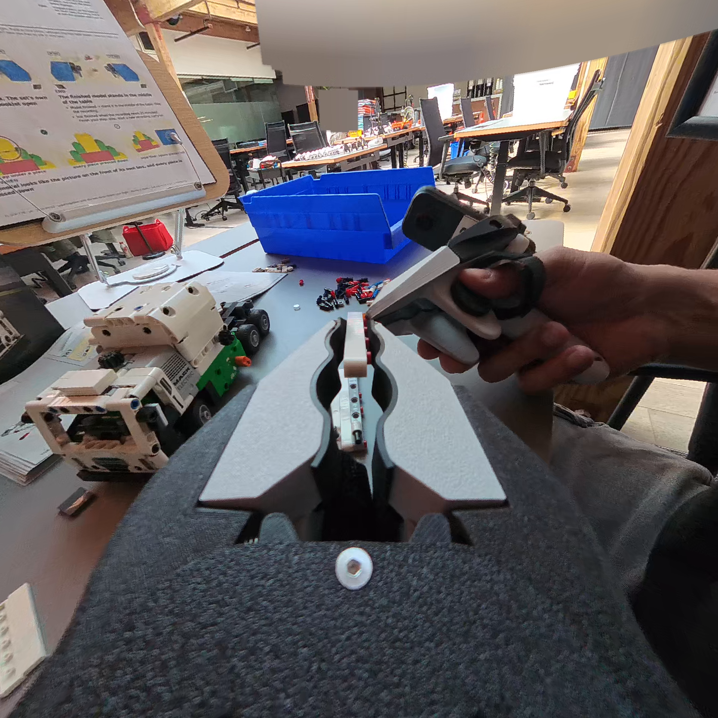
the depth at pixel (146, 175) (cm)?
approx. 45.3 cm
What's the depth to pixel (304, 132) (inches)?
approx. 149.4 in
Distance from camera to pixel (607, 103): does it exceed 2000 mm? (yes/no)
yes
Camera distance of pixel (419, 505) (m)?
approx. 0.068 m
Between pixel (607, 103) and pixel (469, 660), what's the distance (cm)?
approx. 770.1 cm
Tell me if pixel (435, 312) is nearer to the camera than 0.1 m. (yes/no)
no
